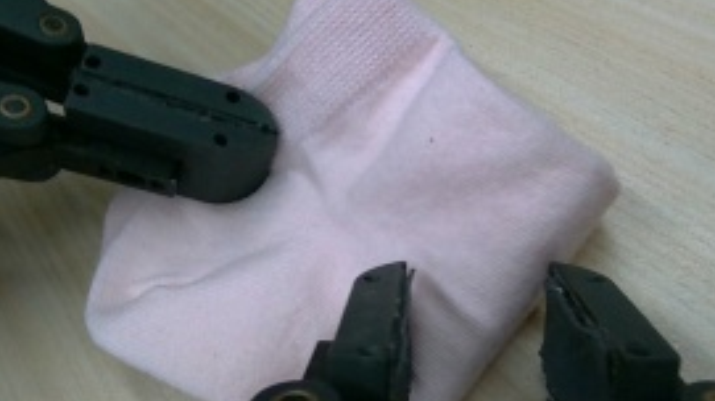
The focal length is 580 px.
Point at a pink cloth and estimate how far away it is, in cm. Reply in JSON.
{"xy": [428, 178], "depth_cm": 10.1}
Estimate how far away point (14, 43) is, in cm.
11.4
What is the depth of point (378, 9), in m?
0.110
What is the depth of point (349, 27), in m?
0.117
